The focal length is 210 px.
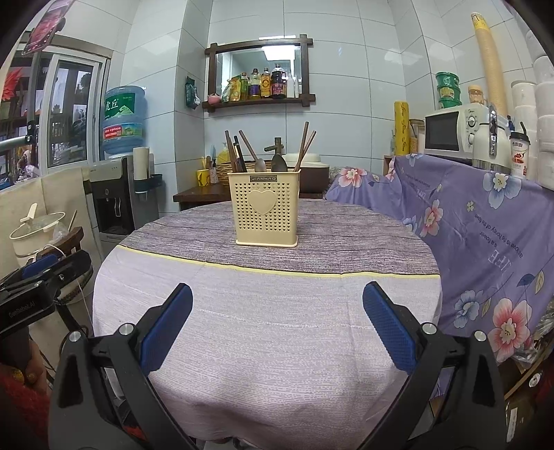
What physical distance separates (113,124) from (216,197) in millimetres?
724

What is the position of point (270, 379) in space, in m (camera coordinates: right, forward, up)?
(-0.007, 0.159, -0.145)

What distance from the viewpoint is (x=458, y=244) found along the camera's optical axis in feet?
1.700

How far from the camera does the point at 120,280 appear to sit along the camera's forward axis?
30.1cm

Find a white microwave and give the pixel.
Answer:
[450, 130]

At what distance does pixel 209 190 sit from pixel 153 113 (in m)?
0.603

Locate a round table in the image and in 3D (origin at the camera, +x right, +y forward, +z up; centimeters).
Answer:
[263, 329], at (-1.6, 22.6, -12.3)

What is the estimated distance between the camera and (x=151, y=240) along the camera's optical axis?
0.478 m

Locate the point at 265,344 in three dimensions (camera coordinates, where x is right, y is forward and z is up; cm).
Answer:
(-1.3, 20.3, -13.0)

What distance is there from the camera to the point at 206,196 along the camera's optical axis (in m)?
1.044

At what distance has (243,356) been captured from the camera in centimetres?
18.7

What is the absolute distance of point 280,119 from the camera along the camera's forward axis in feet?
4.292

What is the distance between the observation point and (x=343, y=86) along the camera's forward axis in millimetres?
1185

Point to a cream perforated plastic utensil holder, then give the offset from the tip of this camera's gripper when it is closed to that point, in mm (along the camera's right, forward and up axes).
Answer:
(266,214), offset (-23, 292, 55)

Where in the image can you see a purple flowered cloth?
(485, 222)

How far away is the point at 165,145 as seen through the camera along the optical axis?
1033mm

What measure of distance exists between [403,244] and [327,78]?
1291 mm

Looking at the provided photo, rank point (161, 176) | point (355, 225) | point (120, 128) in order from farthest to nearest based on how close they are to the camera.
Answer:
point (161, 176)
point (120, 128)
point (355, 225)

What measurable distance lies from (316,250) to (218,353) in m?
0.287

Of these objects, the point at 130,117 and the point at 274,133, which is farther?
the point at 274,133

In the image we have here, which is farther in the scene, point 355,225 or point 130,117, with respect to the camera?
point 130,117
